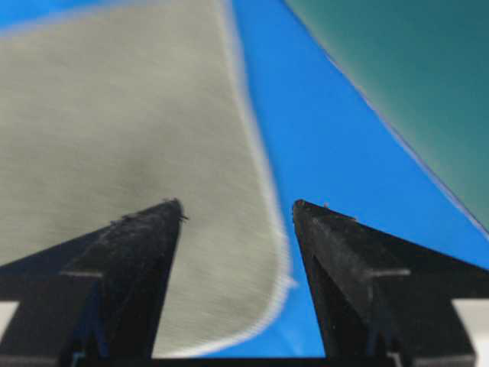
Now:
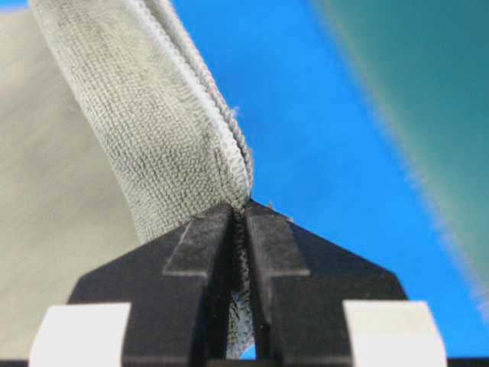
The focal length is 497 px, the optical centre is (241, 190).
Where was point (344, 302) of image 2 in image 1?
on the gripper
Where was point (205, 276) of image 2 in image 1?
on the gripper
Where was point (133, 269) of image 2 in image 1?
on the gripper
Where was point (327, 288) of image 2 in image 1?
on the gripper
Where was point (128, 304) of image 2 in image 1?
on the gripper
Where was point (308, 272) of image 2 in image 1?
on the gripper
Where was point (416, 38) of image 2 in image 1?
out of view
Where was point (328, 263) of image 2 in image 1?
on the gripper
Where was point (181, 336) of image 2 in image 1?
on the gripper
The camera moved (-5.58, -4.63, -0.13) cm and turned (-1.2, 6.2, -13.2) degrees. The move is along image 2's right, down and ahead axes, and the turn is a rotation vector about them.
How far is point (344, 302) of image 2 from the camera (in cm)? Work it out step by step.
Same point in image 1: it moves with the camera, so can't triangulate
Depth ~ 8.5 cm
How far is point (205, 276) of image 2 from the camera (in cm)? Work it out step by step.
Same point in image 1: it moves with the camera, so can't triangulate
Depth ~ 9.8 cm
